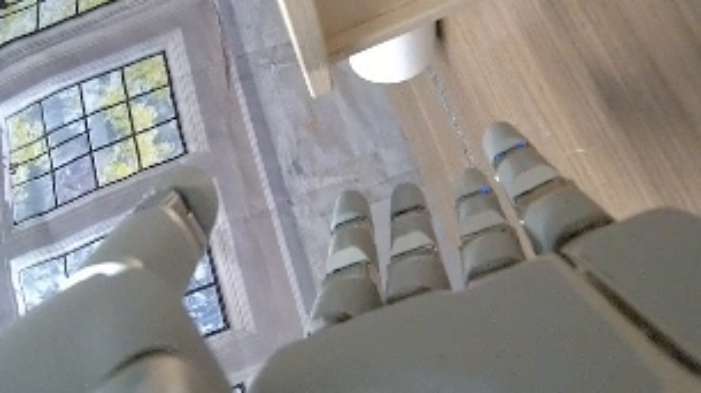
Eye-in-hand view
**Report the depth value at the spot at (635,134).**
20 centimetres.

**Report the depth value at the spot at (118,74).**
77 centimetres.

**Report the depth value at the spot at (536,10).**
23 centimetres.

